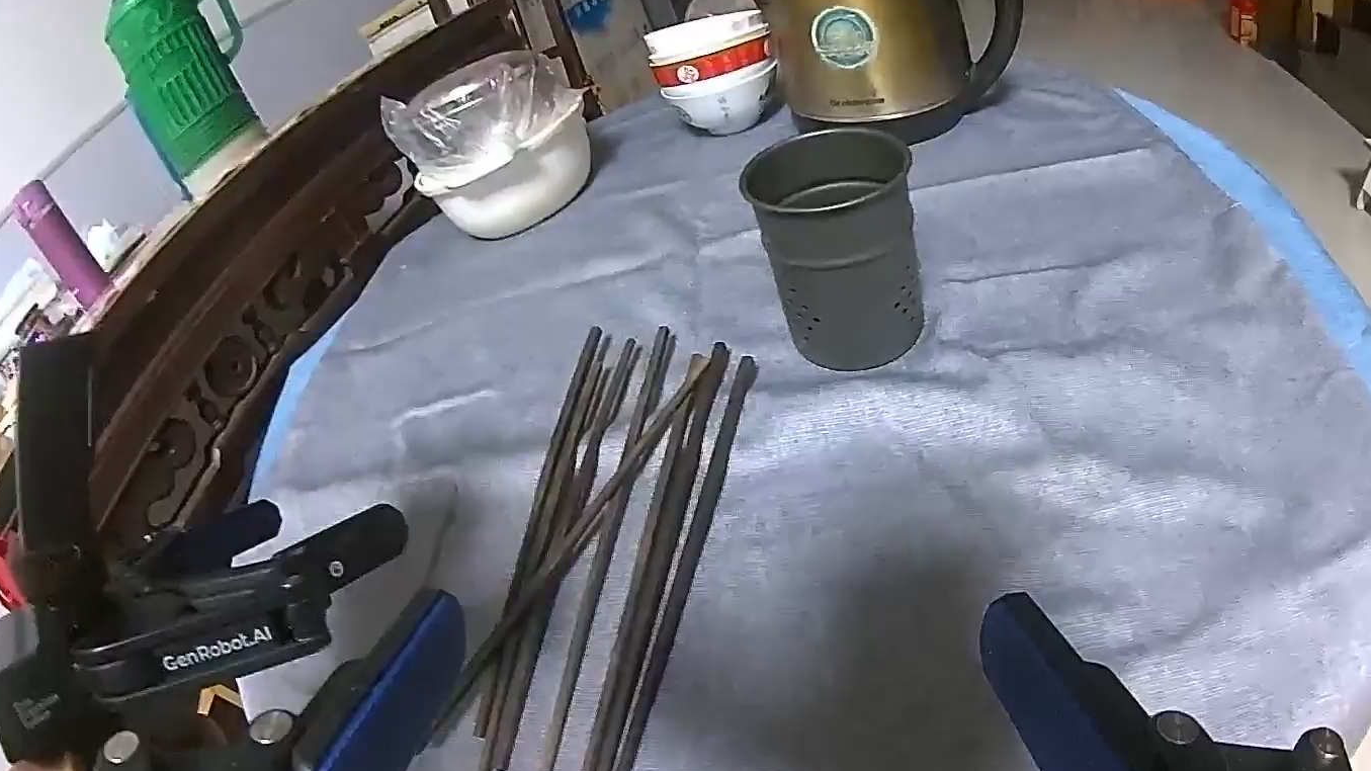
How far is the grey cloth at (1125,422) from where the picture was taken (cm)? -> Estimated at 24.2cm.
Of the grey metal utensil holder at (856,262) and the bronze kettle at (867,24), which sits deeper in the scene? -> Farther: the bronze kettle
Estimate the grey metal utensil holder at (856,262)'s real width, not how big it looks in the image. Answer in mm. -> I'd estimate 69mm.
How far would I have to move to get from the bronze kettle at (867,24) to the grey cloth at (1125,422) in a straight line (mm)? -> approx 336mm
